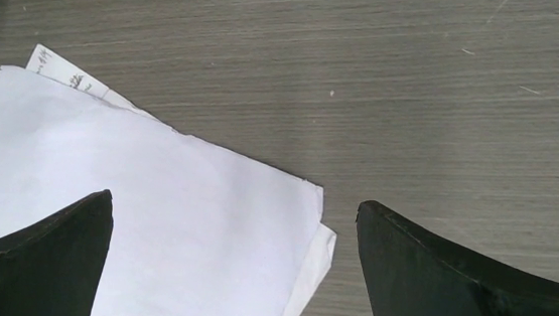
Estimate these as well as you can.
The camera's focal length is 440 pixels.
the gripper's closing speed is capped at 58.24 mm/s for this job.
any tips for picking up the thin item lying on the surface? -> pinch an edge gently
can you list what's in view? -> white sheets, gripper fingers, tabletop
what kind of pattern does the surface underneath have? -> streaky wood-like grain
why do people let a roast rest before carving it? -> so it keeps its juices
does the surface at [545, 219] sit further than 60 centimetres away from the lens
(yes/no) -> No.
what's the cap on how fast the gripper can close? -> the gripper's closing speed is capped at 58.24 mm/s.
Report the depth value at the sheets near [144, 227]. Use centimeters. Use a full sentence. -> Measured from the camera, the sheets near [144, 227] is 33.6 centimetres away.
